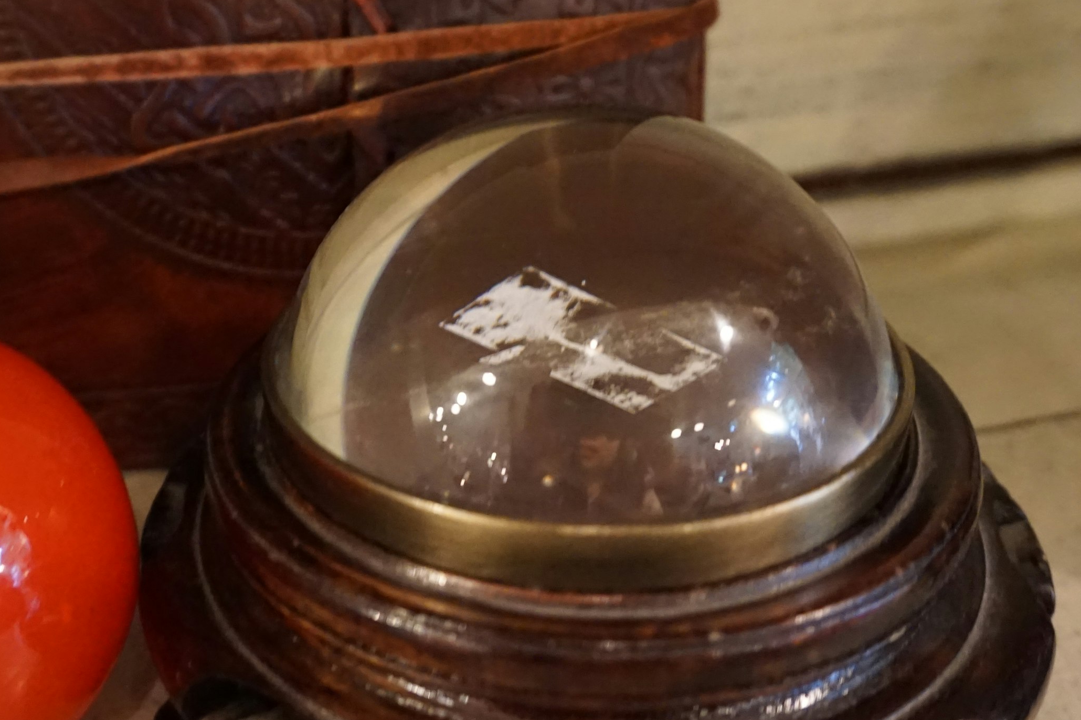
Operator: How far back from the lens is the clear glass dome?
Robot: 211 mm
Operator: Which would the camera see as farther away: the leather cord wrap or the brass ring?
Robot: The leather cord wrap
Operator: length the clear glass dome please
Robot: 80 mm
